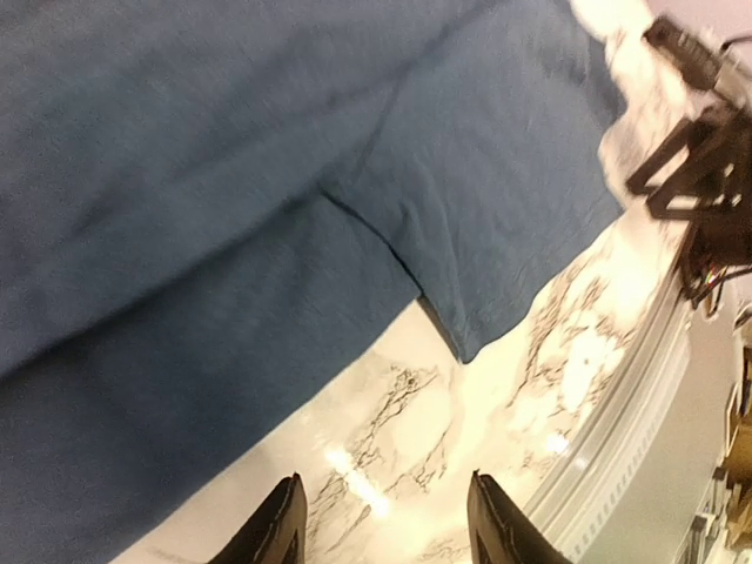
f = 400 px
offset from gripper axis to the navy cloth at <239, 181> (mm; positive means right and down): (-51, -68)
depth of the navy cloth at <239, 181> (mm): 127
